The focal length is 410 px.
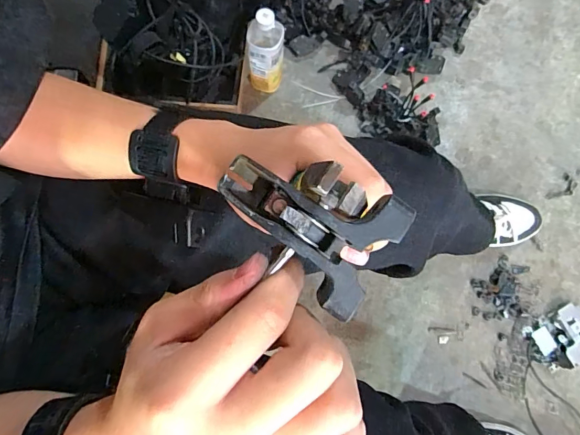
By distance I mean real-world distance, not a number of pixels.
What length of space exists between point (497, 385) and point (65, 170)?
0.796 meters

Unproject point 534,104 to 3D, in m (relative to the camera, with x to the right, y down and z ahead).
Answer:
(0.524, -0.244, 0.879)

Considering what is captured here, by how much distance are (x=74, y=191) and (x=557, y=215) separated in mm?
871

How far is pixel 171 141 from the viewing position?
27.7 centimetres

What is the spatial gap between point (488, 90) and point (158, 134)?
829 millimetres

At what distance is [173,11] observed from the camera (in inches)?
26.61

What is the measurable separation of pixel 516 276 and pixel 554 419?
25.9 cm

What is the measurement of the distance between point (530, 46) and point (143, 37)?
2.695 ft

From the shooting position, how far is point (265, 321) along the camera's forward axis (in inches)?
5.69

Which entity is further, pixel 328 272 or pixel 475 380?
pixel 475 380

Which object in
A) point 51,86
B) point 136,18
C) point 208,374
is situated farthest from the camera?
point 136,18

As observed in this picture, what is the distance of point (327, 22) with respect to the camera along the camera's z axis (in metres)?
0.865

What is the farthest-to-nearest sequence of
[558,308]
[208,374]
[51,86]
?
[558,308]
[51,86]
[208,374]

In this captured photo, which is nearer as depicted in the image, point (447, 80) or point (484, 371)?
point (484, 371)

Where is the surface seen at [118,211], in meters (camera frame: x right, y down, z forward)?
(-0.146, -0.005, 0.352)

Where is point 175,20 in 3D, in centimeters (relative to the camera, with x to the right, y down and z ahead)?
(-19.0, -32.9, 67.8)

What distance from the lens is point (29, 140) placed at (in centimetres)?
30.1

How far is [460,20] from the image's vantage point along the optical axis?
85.2 centimetres

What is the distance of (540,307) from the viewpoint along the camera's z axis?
78.6cm

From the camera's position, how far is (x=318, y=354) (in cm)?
14.0

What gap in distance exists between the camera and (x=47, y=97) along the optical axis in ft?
0.975

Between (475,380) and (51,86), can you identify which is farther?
(475,380)

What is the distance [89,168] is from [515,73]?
0.917 meters
